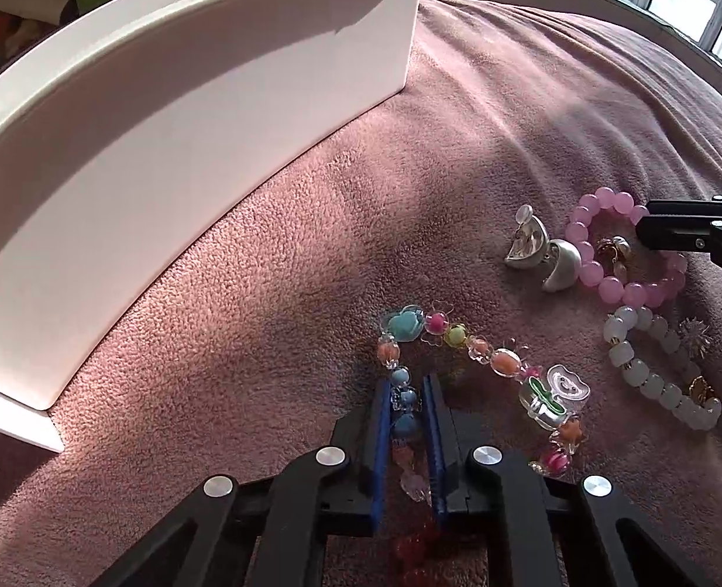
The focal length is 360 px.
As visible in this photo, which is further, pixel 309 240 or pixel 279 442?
pixel 309 240

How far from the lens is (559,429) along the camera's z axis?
0.10 metres

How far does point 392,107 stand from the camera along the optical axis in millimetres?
197

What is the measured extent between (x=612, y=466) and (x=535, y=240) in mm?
96

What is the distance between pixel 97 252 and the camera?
102mm

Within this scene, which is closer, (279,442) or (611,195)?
(279,442)

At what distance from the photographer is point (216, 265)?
0.453ft

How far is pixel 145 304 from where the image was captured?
0.427ft

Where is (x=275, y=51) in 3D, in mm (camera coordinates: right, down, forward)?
(-36, -95, 116)

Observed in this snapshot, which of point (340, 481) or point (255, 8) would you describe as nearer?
point (340, 481)

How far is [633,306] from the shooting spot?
12.4 centimetres

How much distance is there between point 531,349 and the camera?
0.12m

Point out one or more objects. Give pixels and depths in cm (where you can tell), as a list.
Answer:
- multicoloured bead bracelet (478,357)
- long white box (174,129): 10.4 cm
- white bead bracelet (653,368)

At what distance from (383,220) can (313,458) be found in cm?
10.2

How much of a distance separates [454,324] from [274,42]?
129 mm

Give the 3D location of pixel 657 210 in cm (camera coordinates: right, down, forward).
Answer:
(15.8, -4.7, 14.2)

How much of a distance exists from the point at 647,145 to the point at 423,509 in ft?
0.90

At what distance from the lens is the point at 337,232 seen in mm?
146
